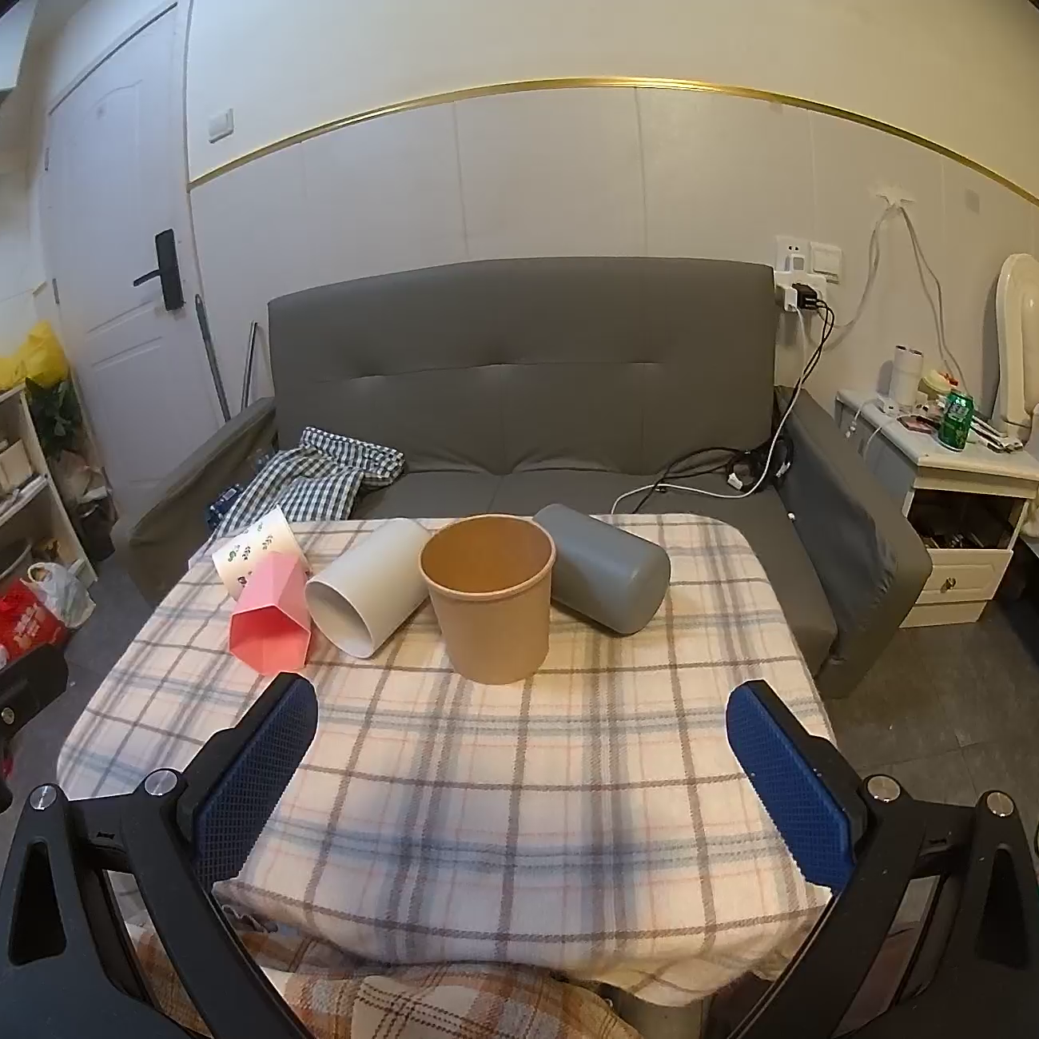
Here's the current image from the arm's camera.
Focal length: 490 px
Does sliding the plaid cloth at column 575, row 820 across to the brown paper cup bring it closer to the camera or take it farther from the camera?
A) closer
B) farther
Answer: B) farther
The direction from the plaid cloth at column 575, row 820 to the brown paper cup in the image: down or up?
A) up
B) down
Answer: A) up
Quick check: is the brown paper cup less than 3.8 cm wide?
A) Yes
B) No
Answer: B) No
